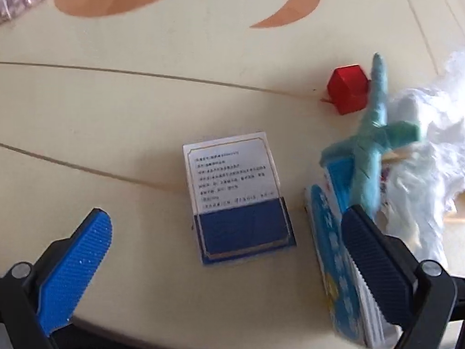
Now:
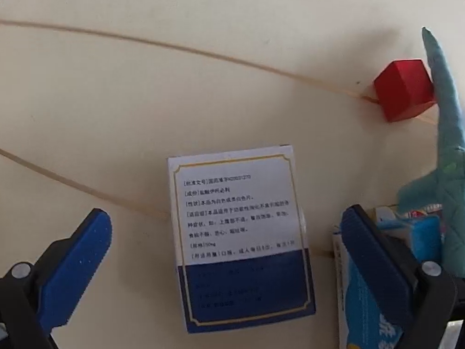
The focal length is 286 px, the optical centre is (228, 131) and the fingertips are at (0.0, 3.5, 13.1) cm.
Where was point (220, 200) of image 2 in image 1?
[219, 168]
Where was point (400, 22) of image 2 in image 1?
[351, 40]
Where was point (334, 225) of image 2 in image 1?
[304, 188]
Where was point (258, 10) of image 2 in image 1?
[236, 47]
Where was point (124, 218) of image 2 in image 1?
[153, 194]
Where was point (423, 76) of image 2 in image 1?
[361, 76]
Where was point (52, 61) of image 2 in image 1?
[85, 93]
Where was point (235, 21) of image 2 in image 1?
[221, 56]
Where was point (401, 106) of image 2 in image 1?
[344, 100]
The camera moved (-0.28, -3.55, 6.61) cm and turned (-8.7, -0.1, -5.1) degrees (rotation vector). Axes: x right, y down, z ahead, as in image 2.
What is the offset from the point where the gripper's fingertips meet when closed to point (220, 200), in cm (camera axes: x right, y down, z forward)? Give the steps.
Same point in image 1: (219, 168)
Lens distortion: small
Corrected for the turn = (219, 168) rotated by (8.7, 0.1, 5.1) degrees = (218, 124)
Parallax in y = 124 - 200 = -76 px
Pixels from centre = 124 - 131 = -7 px
Depth = (focal length * move down - pixels from centre * move ahead) / parallax = (286 * (-3.55) - (-7) * 6.61) / (-76) = (-1015.3 - (-46.27)) / (-76) = -969.03 / (-76) = 12.8 cm
Right of the camera = (x - centre x) * depth / focal length = (220 - 228) * 12.8 / 286 = -0.4 cm
Down from the camera = (y - centre y) * depth / focal length = (200 - 131) * 12.8 / 286 = 3.1 cm
Offset = (right, down, depth) - fingertips = (-0.4, 3.1, 12.8) - (0.0, 3.5, 13.1) = (-0.4, -0.4, -0.3) cm
Would the fingertips close on that exact spot? yes
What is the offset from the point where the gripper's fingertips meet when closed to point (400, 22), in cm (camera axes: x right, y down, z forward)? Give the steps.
Same point in image 1: (351, 40)
Lens distortion: too large to triangulate
Depth by eye ~ 19.7 cm
Right of the camera ~ 14.5 cm
Down from the camera ~ -9.2 cm
Offset = (right, down, depth) - fingertips = (14.5, -9.2, 19.7) - (0.0, 3.5, 13.1) = (14.5, -12.7, 6.6) cm
Would the fingertips close on that exact spot? no
